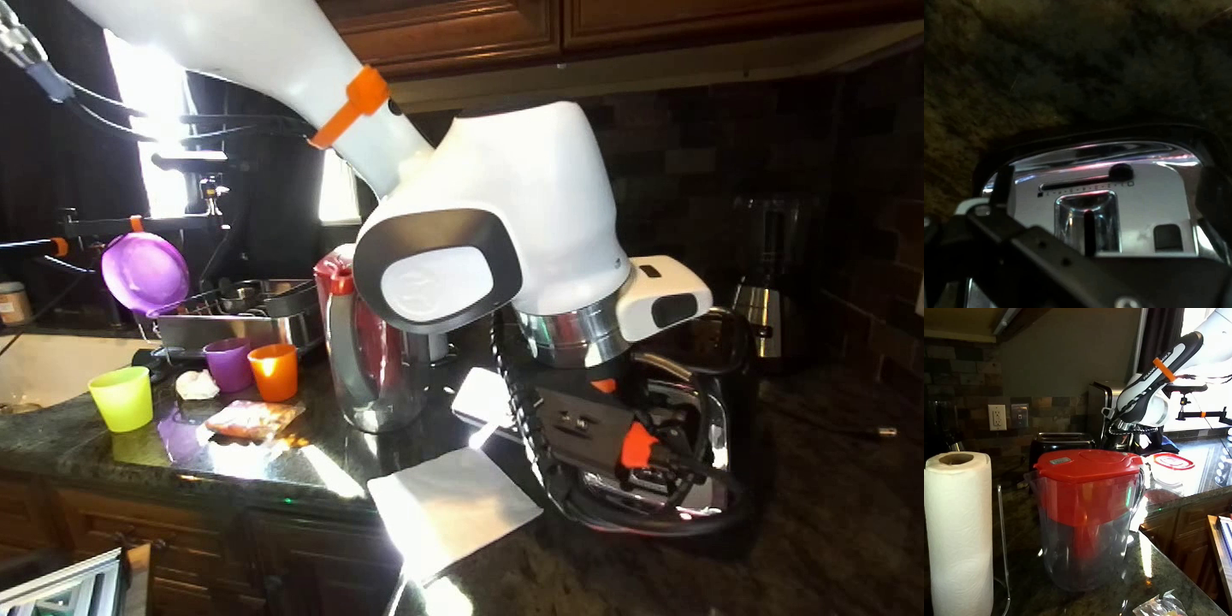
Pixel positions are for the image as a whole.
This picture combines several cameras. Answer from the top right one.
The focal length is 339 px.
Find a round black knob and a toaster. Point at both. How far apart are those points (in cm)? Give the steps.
Round black knob: pixel (1121, 172), depth: about 19.2 cm
Toaster: pixel (1149, 192), depth: about 18.0 cm
Offset across the image: about 1.5 cm
Depth offset = 19.2 - 18.0 = 1.2 cm
Straight-line distance = sqrt(offset across the image^2 + depth offset^2) = sqrt(1.5^2 + 1.2^2) = 1.9 cm
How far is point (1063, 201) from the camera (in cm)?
19.4
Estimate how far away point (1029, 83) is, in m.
0.222
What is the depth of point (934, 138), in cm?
26.0
